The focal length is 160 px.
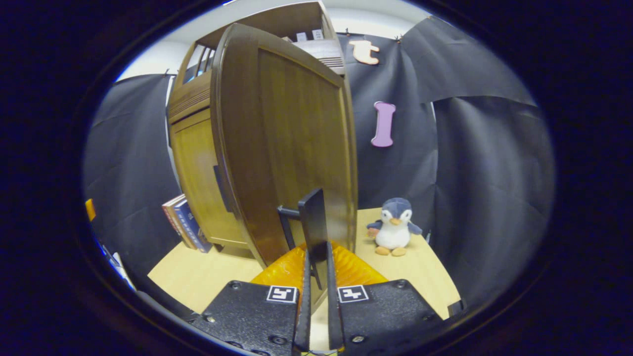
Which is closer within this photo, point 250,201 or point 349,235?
point 250,201

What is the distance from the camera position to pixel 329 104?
0.797ft

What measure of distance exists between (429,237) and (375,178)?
66.0 cm

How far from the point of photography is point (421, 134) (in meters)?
0.75

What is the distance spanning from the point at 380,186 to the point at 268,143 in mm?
872

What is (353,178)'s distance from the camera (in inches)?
14.24

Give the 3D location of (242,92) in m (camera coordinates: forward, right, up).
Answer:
(0.096, -0.060, 0.081)

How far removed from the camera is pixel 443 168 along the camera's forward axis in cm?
66.9

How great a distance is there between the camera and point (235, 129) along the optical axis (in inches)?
3.93

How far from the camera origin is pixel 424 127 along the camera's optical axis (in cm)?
73.1

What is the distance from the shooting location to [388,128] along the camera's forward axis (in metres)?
0.78

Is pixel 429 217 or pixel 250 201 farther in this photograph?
pixel 429 217

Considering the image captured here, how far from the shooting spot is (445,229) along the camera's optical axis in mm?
653

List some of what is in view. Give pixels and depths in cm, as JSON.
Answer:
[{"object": "soft plush penguin", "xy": [394, 226], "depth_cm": 45.2}]

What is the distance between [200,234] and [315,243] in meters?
0.69

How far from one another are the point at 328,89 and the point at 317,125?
3.86 inches

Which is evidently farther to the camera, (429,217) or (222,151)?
(429,217)

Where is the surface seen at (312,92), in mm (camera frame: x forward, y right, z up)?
(188, -8, 142)
